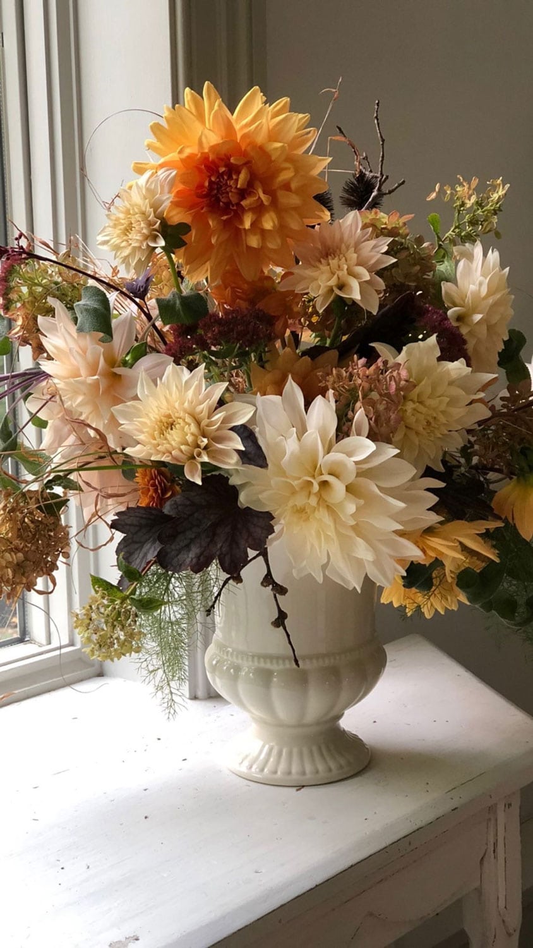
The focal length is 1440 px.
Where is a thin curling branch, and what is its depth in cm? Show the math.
Location: (100, 282)
Edge pixels: (19, 246), (165, 339)
Size in the image = √((165 − 19)² + (339 − 246)²) = 173 px
Real size ≈ 14.5 cm
Depth = focal length × real size / size in the image = 1440 × 14.5 / 173 = 120.7 cm
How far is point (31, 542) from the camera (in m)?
1.161
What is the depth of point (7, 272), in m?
1.220
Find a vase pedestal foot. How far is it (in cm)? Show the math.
Location: (296, 754)
Edge pixels: (225, 756), (368, 754)
Size in the image = √((368 − 225)² + (756 − 754)²) = 143 px
Real size ≈ 13.9 cm
Depth = focal length × real size / size in the image = 1440 × 13.9 / 143 = 140.0 cm
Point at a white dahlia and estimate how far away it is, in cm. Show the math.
Location: (333, 492)
Edge pixels: (257, 397), (398, 568)
Size in the image = √((398 − 257)² + (568 − 397)²) = 222 px
Real size ≈ 16.7 cm
Depth = focal length × real size / size in the image = 1440 × 16.7 / 222 = 108.3 cm
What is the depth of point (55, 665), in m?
1.683
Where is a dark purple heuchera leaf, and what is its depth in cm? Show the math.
Location: (194, 529)
Edge pixels: (120, 540), (269, 521)
Size in the image = √((269 − 120)² + (540 − 521)²) = 150 px
Real size ≈ 11.7 cm
Depth = focal length × real size / size in the image = 1440 × 11.7 / 150 = 112.3 cm
